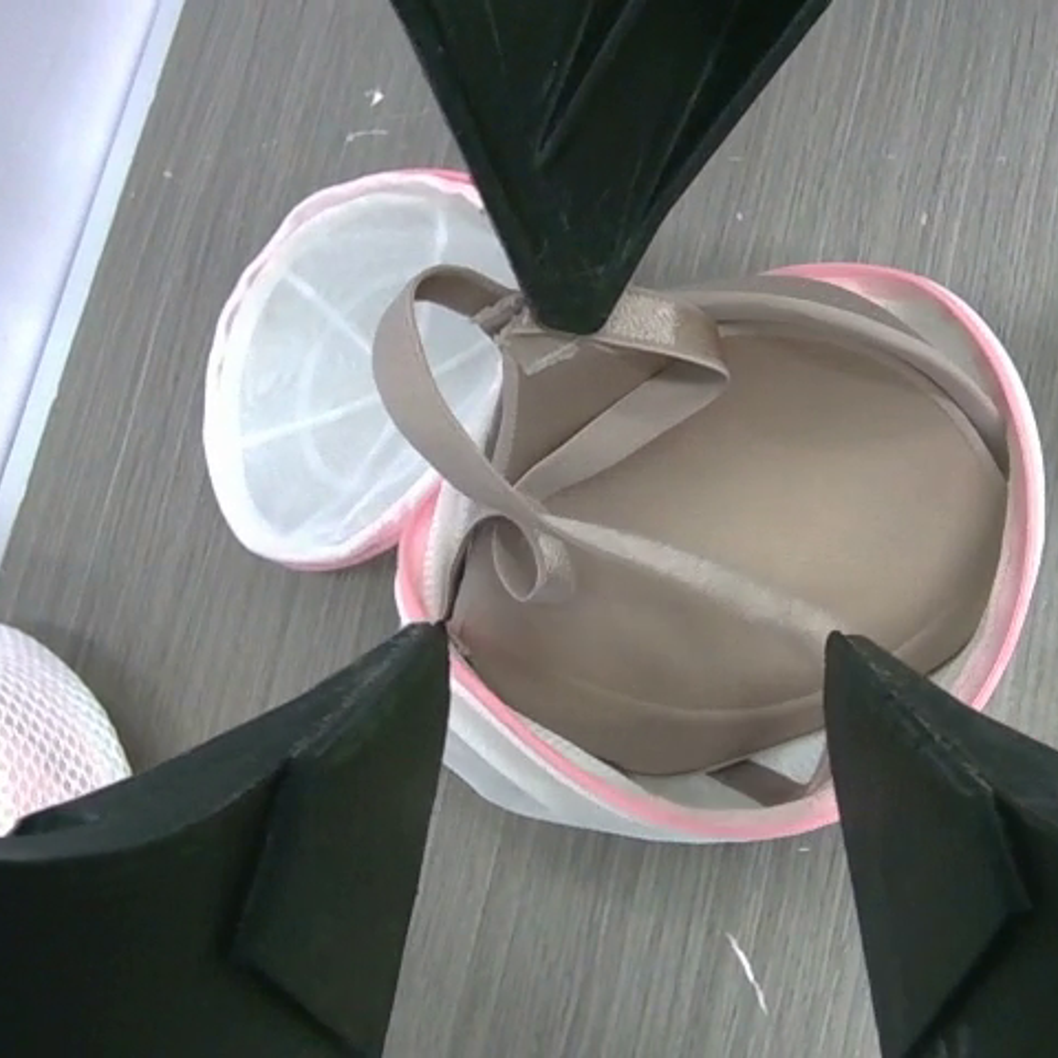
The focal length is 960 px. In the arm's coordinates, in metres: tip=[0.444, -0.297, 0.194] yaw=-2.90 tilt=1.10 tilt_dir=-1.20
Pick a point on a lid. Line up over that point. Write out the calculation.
Lid: pixel (322, 479)
Where the gripper would land: (702, 673)
Error right in the image ≈ -0.161 m
Error up in the image ≈ 0.080 m
Image right, in the arm's axes = (cos(yaw), sin(yaw)) = (cos(-2.90), sin(-2.90)) = (-0.971, -0.239)
Image up, in the arm's axes = (-sin(yaw), cos(yaw)) = (0.239, -0.971)
Move = error right · image right + error up · image up = -0.161 · (-0.971, -0.239) + 0.080 · (0.239, -0.971) = (0.175, -0.039) m
Target = tip + move = (0.444, -0.297) + (0.175, -0.039) = (0.619, -0.336) m
Distance to move = √(0.175² + (-0.039)²) = 0.179 m
Lined up to begin with (within 0.02 m)? 0.179 ≥ 0.02, so no
